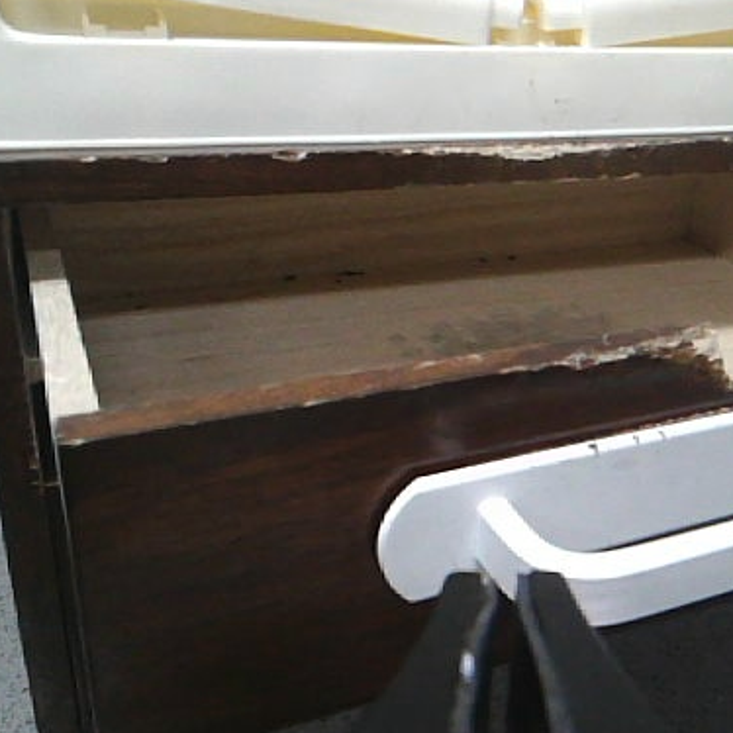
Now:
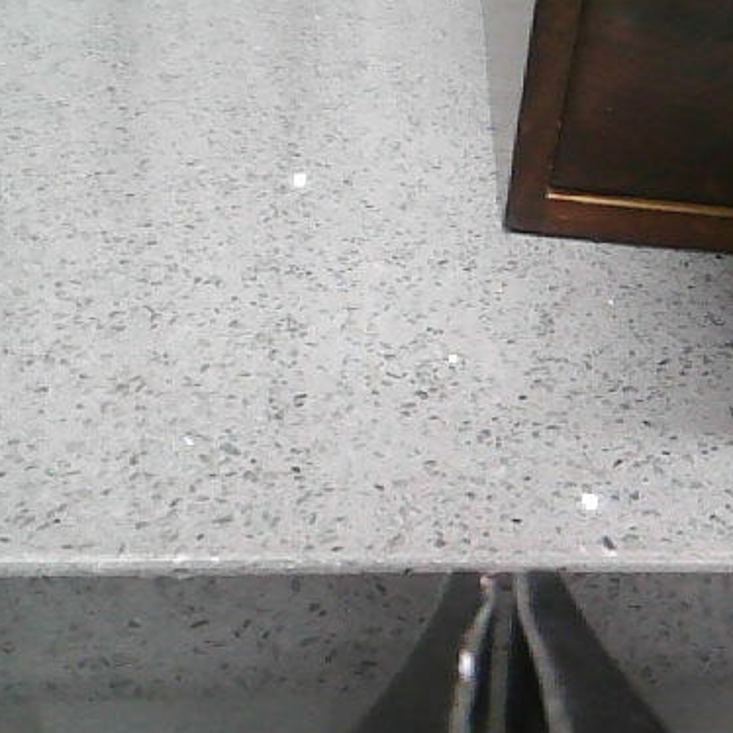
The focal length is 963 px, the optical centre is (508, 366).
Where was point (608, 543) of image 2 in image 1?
out of view
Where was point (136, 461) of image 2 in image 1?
out of view
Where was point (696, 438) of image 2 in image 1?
out of view
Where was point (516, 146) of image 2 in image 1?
[38, 726]
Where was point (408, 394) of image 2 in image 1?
out of view
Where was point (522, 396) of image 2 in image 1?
out of view
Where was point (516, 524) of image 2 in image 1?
out of view
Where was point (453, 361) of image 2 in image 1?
out of view
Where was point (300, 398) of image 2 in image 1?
out of view
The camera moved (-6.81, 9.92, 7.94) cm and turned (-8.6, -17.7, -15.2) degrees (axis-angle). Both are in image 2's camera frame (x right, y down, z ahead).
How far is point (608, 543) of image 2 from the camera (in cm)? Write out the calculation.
Same point in image 1: out of view, so can't triangulate
Depth by eye ≈ 19.3 cm
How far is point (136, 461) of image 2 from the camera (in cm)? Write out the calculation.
Same point in image 1: out of view, so can't triangulate
Depth by eye ≈ 19.7 cm
